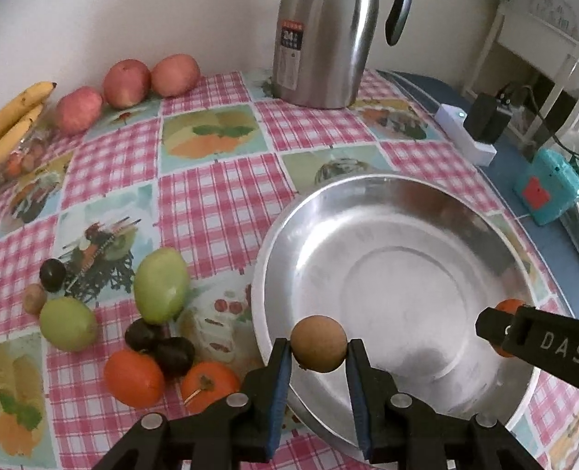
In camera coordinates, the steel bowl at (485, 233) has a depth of 0.220m.
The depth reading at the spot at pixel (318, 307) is 0.196m.
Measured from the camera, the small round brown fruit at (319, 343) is 0.105m away.
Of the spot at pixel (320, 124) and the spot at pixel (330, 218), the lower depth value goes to the spot at pixel (330, 218).
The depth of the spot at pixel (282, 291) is 0.188m.
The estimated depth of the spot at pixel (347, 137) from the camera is 0.320m.
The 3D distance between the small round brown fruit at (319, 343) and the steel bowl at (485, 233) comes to 0.211m.
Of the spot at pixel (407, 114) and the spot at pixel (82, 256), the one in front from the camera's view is the spot at pixel (82, 256).
